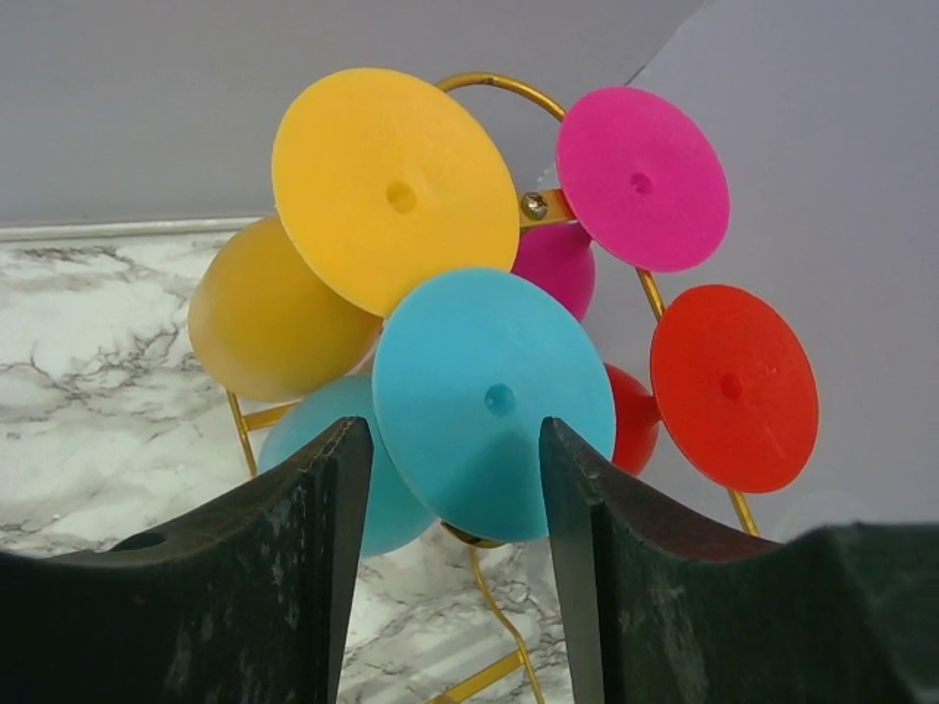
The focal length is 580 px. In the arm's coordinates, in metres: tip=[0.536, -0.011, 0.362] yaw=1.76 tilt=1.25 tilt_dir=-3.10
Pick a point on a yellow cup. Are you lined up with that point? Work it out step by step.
Yellow cup: at (272, 333)
Spot straight below the gripper: (451, 431)
Offset right in the image ≈ -0.043 m
Offset up in the image ≈ 0.053 m
Image right, in the arm's axes = (cos(yaw), sin(yaw)) = (cos(1.76), sin(1.76)) = (-0.188, 0.982)
Image up, in the arm's axes = (-sin(yaw), cos(yaw)) = (-0.982, -0.188)
Move = offset right * image right + offset up * image up = -0.043 * (-0.188, 0.982) + 0.053 * (-0.982, -0.188) = (-0.044, -0.052) m
Target = tip + move = (0.536, -0.011) + (-0.044, -0.052) = (0.492, -0.063) m
Distance to move = sqrt((-0.044)^2 + (-0.052)^2) = 0.068 m
Lined up (within 0.02 m)? 0.068 >= 0.02, so no
